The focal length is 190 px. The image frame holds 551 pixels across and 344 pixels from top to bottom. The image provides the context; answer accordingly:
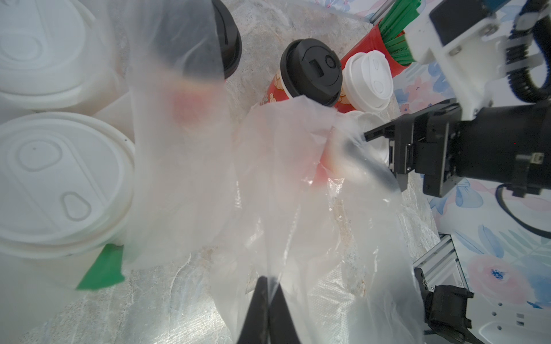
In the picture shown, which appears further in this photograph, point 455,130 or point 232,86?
point 232,86

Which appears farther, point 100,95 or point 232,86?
point 232,86

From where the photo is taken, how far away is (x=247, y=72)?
39.7cm

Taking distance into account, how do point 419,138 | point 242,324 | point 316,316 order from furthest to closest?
point 316,316, point 242,324, point 419,138

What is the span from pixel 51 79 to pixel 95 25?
0.051 m

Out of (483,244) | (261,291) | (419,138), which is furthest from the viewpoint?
(483,244)

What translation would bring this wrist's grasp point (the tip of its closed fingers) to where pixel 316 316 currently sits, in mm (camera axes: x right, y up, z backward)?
(87, -199, -269)

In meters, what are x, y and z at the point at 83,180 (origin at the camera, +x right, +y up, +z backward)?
(-0.117, -0.003, -0.120)

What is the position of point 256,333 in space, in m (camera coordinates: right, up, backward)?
(-0.005, -0.047, -0.062)

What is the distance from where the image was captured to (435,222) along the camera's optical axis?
25.52 inches

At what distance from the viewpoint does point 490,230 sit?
1.763ft

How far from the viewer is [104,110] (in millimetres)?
143

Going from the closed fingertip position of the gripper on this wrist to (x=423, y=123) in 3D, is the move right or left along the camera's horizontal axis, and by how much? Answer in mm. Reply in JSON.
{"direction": "right", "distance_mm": 131}

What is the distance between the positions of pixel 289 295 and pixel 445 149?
12.01 inches

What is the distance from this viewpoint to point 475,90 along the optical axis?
0.159 m

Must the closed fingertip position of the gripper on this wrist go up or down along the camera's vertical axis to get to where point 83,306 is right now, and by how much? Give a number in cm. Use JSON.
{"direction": "down", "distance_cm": 10.1}

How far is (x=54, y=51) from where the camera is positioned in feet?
0.411

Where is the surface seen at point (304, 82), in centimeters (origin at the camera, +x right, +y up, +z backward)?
(3.8, 9.8, -21.9)

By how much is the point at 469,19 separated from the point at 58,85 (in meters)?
0.293

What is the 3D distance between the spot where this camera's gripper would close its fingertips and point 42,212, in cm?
13.5

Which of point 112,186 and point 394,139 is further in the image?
point 394,139

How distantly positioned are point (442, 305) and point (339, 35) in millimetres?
666

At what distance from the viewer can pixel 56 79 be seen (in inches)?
4.98

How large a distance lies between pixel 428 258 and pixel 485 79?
0.566 m

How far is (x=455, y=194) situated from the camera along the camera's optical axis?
1.939 ft

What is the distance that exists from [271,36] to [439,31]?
1.213 feet

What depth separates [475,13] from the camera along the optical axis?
140 mm
